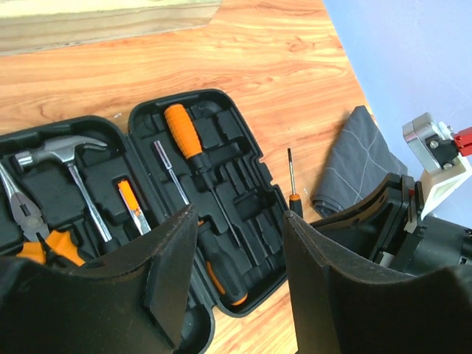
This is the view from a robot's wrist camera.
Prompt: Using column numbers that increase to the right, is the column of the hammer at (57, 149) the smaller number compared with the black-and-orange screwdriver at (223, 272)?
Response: Yes

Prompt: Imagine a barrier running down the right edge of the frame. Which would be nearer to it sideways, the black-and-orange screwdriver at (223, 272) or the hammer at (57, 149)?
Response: The black-and-orange screwdriver

